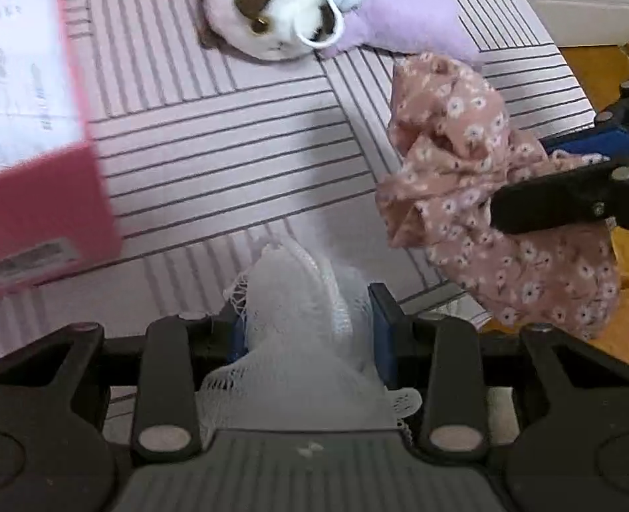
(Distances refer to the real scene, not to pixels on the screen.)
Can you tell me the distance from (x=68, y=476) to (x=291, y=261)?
90 millimetres

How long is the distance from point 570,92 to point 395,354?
0.32 metres

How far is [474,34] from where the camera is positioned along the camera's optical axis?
32.0 cm

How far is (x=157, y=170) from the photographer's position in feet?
0.76

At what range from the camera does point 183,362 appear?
0.291 feet

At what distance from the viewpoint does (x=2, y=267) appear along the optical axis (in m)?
0.16

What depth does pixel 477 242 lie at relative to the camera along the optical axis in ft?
0.57

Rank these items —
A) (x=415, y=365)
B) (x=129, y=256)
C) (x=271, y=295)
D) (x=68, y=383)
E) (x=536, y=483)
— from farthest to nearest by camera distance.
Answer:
(x=129, y=256) → (x=271, y=295) → (x=415, y=365) → (x=68, y=383) → (x=536, y=483)

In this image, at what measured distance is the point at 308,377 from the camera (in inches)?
4.50

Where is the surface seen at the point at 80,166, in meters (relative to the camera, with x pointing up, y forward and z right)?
(0.023, 0.124, -0.064)

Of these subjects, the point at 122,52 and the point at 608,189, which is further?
the point at 122,52

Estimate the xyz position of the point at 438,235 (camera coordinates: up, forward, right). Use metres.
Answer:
(0.007, 0.169, 0.043)

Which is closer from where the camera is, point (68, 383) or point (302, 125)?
point (68, 383)

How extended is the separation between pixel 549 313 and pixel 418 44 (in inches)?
7.25

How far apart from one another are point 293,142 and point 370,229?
0.06m

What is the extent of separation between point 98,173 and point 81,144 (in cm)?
1.8

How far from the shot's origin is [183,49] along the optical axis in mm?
255

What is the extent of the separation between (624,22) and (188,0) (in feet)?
5.14

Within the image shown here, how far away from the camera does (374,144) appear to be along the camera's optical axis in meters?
0.27

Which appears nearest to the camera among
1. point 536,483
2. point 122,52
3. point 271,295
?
point 536,483

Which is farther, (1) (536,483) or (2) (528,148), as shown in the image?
(2) (528,148)

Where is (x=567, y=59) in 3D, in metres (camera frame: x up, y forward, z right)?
(0.574, 1.293, 0.786)

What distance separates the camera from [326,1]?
8.84 inches
